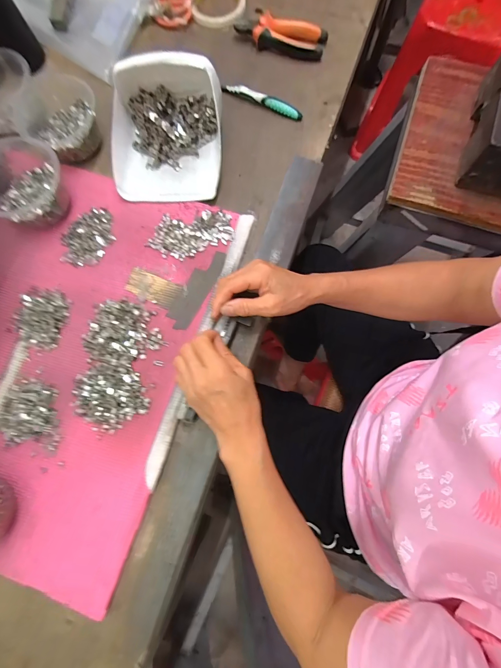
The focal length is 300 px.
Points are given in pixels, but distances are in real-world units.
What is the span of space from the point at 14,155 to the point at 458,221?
71.1cm

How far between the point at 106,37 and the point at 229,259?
0.468 metres

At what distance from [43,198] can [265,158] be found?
1.048 ft

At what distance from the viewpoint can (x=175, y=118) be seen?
45.5 cm

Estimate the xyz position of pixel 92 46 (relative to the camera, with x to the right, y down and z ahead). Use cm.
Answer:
(-27.0, -48.7, 53.1)

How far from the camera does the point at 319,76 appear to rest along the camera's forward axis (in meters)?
0.503

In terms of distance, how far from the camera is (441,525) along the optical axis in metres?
0.220

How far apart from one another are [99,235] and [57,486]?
333 mm

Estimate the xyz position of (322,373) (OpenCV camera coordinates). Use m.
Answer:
(0.195, 0.110, 0.822)

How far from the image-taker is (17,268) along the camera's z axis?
0.434m

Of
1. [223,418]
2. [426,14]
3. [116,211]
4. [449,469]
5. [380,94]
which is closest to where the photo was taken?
[449,469]

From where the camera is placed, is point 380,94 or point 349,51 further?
point 380,94

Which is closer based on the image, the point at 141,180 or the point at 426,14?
the point at 141,180

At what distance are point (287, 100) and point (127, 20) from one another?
31.1 centimetres

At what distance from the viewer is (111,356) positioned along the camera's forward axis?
0.387m

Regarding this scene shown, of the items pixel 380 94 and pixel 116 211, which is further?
pixel 380 94

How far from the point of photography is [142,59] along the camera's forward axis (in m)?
0.403

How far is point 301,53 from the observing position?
0.509 meters

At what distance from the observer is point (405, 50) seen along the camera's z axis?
92.4cm

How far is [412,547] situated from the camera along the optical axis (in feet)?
0.810

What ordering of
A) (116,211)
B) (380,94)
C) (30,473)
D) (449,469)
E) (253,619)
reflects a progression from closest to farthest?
1. (449,469)
2. (30,473)
3. (116,211)
4. (253,619)
5. (380,94)

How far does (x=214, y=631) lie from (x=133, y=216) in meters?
1.166

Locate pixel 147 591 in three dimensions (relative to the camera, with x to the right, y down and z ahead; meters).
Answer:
(-0.119, 0.297, 0.335)
